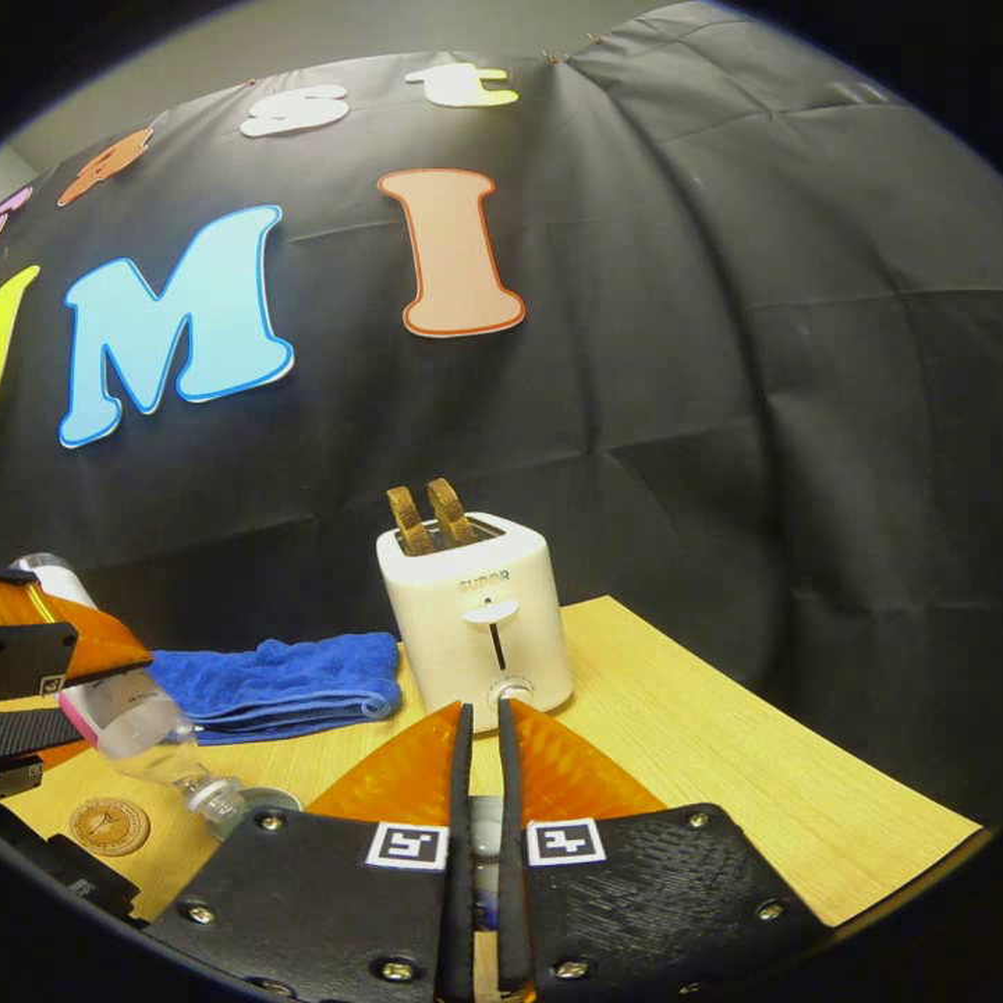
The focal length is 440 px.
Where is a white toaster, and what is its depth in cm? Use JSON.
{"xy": [474, 594], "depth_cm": 29.0}
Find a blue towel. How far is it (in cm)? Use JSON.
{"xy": [283, 691], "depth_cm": 36.3}
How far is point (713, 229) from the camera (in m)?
0.39
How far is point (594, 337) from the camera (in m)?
0.53
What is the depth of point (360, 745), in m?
0.31
